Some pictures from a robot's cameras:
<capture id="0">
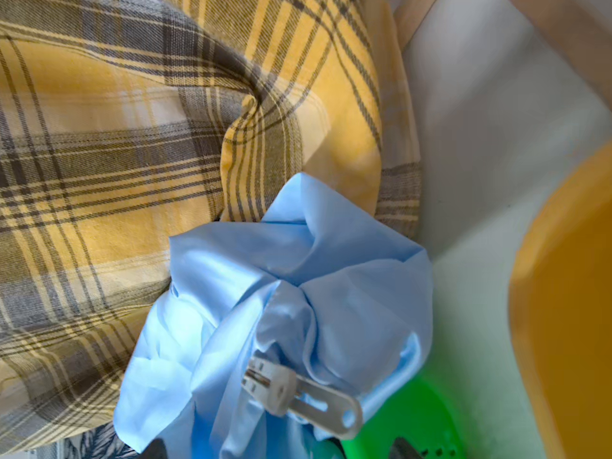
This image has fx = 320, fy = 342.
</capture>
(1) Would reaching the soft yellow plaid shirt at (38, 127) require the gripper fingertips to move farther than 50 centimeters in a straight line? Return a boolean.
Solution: false
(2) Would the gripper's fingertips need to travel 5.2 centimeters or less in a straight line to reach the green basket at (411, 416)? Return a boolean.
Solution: false
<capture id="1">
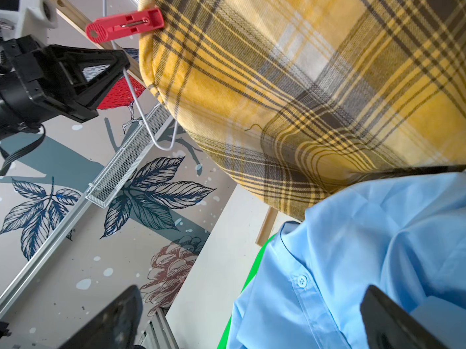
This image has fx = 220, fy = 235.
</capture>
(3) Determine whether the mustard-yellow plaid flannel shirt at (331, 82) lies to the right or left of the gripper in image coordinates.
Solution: right
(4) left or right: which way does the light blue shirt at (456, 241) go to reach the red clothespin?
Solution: left
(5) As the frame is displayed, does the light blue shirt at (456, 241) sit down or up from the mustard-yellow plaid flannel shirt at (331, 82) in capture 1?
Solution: down
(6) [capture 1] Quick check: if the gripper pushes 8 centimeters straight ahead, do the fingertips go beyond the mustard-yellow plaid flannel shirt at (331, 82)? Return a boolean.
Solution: false
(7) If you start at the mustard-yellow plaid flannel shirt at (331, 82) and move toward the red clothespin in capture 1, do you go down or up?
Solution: up
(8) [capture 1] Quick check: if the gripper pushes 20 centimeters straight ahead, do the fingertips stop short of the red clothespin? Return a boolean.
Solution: false
